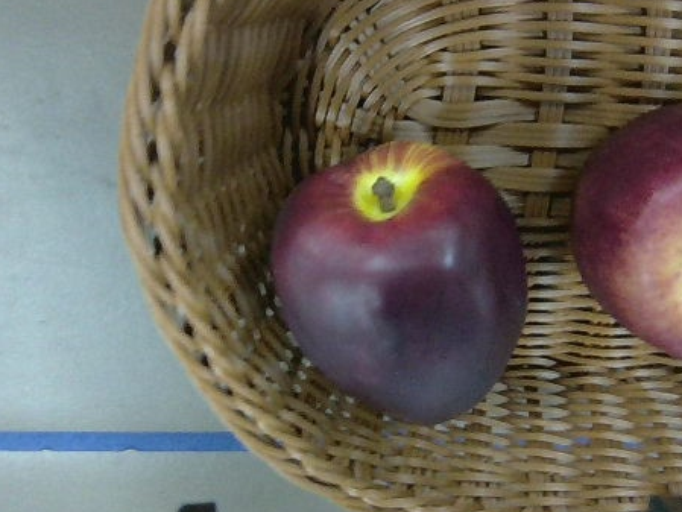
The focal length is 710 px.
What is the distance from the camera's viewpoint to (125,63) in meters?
0.245

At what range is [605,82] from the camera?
24.0 cm

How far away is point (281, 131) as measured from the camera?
0.803 feet

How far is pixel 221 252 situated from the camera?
0.217 metres

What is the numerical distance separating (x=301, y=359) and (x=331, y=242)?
0.202 feet

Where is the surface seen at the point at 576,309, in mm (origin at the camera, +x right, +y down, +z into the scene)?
(90, 20, 267)

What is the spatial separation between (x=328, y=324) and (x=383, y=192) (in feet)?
0.130

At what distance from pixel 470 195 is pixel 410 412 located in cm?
6.8

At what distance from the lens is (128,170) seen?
0.618 ft

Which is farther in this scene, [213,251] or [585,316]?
[585,316]

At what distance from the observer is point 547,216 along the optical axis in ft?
0.830

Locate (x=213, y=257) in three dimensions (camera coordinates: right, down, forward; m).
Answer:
(-0.038, 0.000, 0.214)

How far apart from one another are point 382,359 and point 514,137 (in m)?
0.099

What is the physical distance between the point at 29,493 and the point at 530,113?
26.3 cm

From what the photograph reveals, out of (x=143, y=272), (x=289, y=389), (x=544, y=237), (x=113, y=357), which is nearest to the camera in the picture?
(x=143, y=272)

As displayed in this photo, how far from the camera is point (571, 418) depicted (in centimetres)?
26.2

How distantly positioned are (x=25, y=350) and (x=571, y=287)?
0.707ft

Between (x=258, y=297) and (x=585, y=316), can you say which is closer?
(x=258, y=297)

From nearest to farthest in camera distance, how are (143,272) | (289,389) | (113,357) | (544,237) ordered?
(143,272), (289,389), (544,237), (113,357)

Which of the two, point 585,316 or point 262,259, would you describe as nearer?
point 262,259

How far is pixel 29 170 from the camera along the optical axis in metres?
0.260

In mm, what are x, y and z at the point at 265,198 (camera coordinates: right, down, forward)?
(-26, -19, 240)

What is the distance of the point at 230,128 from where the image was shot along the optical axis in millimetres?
212
